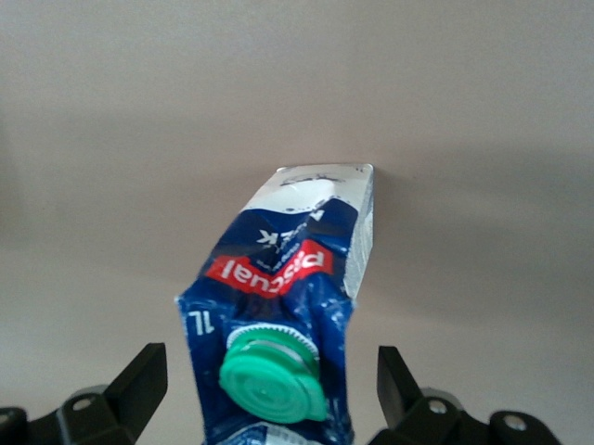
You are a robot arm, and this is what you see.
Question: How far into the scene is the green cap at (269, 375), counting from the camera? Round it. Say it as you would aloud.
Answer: Eleven centimetres

